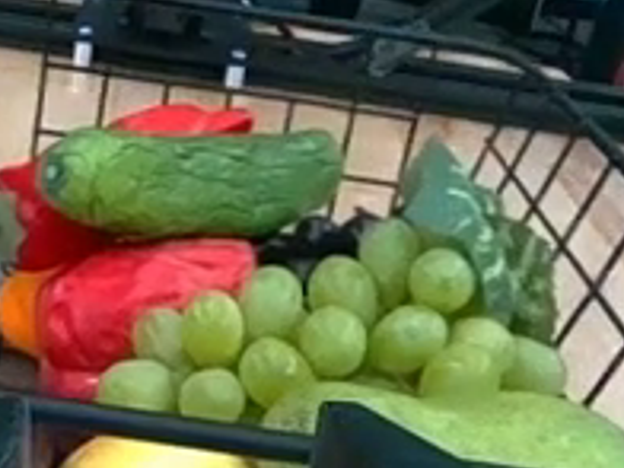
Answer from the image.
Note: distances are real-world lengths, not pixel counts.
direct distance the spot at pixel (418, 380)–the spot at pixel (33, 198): 14.9 centimetres
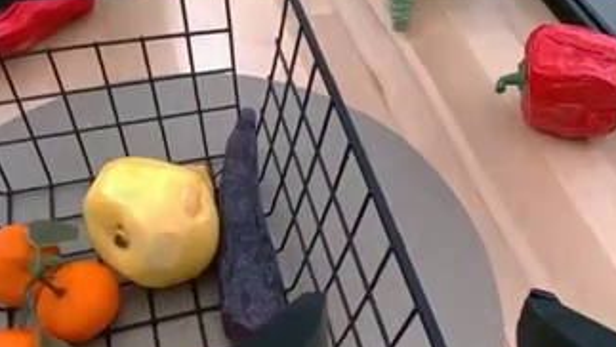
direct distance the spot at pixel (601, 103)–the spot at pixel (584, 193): 6.5 centimetres
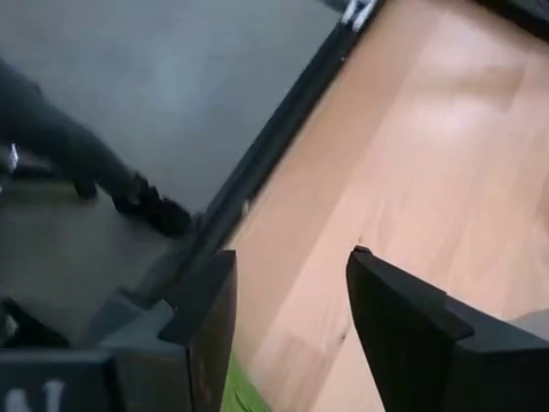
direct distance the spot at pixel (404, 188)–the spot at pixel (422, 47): 14.5 centimetres
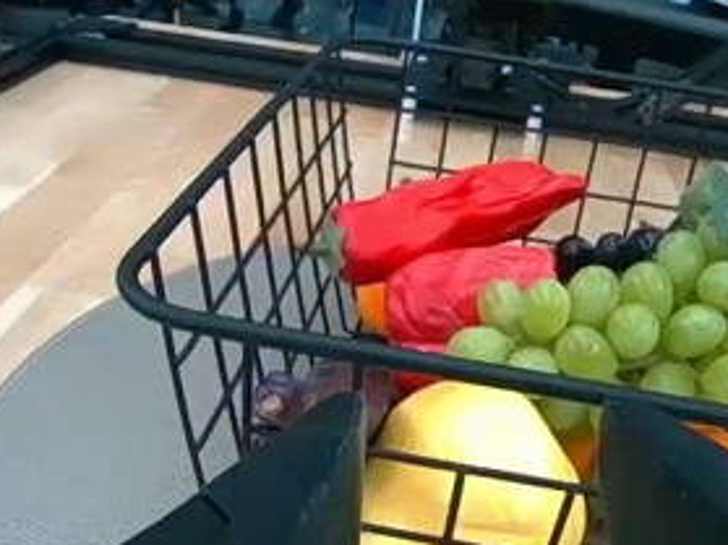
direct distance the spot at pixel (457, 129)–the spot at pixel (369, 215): 38.9 centimetres
